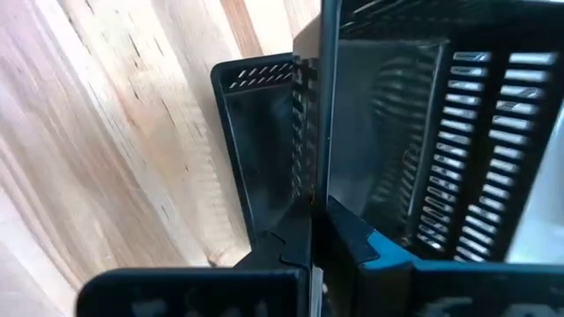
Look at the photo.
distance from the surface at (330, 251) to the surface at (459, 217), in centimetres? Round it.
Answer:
Roughly 16 cm in a straight line.
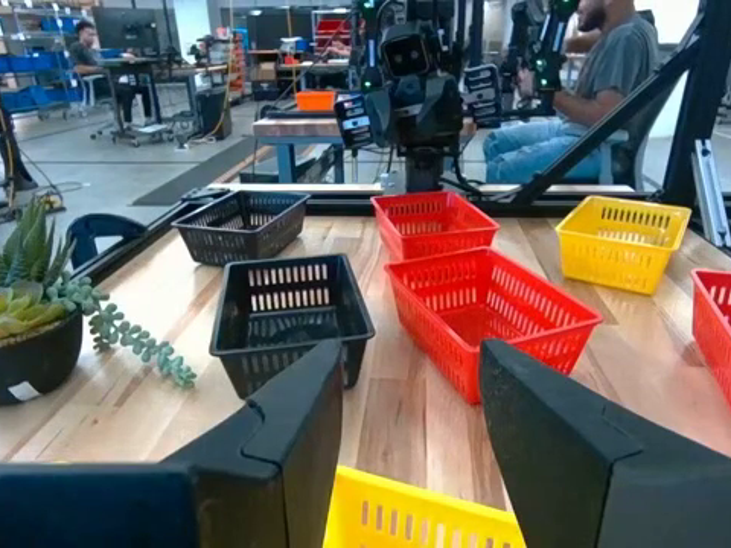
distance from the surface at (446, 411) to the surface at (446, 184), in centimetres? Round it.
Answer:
Roughly 44 cm in a straight line.
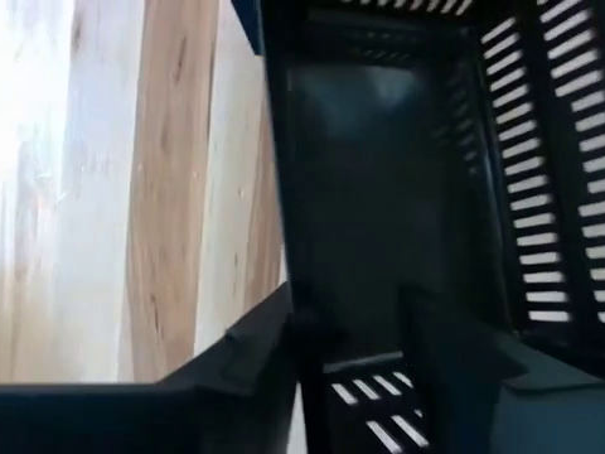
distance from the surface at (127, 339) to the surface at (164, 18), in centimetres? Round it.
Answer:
Roughly 18 cm in a straight line.
